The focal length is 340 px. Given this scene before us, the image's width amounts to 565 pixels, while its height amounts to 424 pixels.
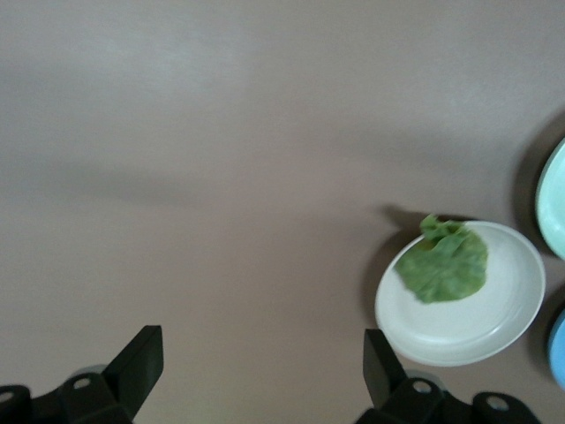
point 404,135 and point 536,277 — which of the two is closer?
point 404,135

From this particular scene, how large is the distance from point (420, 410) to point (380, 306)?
1.095ft

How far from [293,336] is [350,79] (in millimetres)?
325

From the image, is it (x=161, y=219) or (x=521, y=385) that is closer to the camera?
(x=161, y=219)

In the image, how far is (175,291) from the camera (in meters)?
0.439

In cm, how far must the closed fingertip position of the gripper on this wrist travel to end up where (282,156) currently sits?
25.1

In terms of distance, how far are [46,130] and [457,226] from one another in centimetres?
46.3

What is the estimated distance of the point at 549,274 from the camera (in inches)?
16.71

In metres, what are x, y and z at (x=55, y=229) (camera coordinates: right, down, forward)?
(-0.280, 0.016, 0.412)

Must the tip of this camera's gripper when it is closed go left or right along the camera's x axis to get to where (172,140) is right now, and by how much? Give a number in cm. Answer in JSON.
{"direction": "left", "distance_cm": 11.3}

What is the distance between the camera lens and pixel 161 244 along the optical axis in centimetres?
41.7

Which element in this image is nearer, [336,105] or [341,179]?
[336,105]

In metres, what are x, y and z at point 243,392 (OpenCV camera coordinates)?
(-0.061, 0.255, 0.492)

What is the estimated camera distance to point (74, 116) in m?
0.368

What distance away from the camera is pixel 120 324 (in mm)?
456

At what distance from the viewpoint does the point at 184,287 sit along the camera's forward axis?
17.17 inches

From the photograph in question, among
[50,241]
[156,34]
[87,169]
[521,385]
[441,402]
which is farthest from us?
[521,385]

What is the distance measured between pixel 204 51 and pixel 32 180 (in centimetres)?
25.0

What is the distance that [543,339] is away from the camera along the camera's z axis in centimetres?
45.5

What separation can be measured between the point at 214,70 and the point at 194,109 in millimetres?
45

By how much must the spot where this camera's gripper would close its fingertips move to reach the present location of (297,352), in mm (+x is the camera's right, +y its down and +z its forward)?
(28, 124, 302)

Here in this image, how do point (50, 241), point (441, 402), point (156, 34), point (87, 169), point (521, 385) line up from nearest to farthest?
point (441, 402), point (156, 34), point (87, 169), point (50, 241), point (521, 385)

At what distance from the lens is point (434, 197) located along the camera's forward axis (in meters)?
0.393

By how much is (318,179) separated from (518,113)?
0.734 feet

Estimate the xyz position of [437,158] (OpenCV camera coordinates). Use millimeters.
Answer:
(169, -64, 378)

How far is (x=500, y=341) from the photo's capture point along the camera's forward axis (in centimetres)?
43.2

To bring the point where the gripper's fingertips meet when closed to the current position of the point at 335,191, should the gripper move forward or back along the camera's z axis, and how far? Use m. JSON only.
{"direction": "forward", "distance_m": 0.228}
